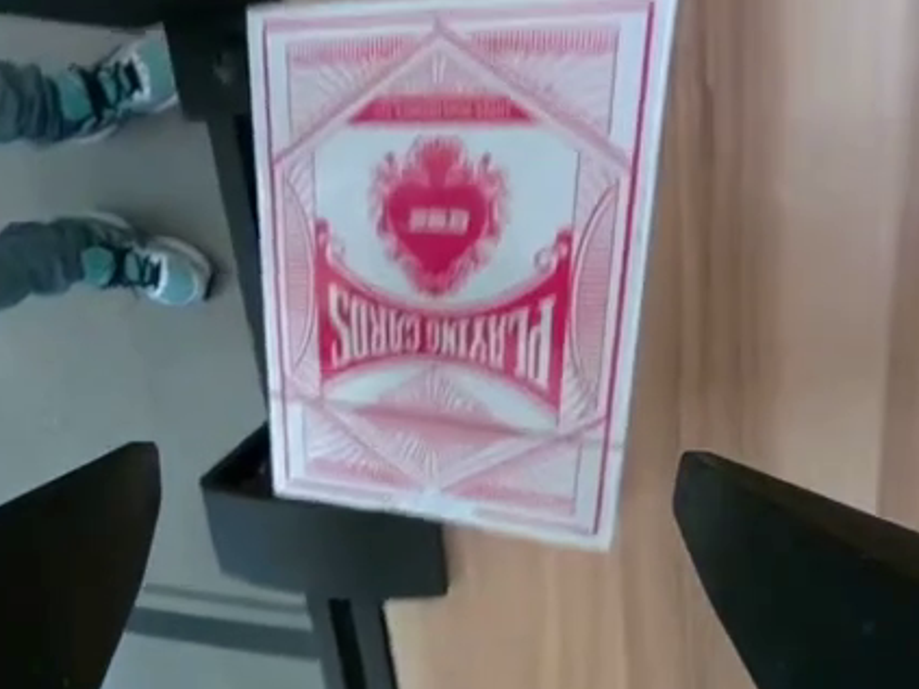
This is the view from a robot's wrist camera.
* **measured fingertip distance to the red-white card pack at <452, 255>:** 3.6 cm
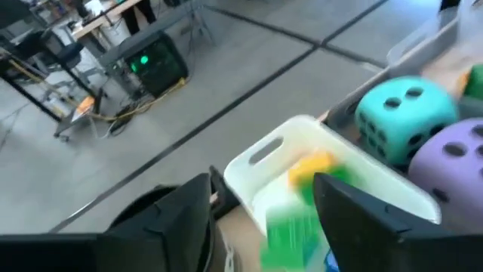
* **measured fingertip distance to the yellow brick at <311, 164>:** 22.9 cm
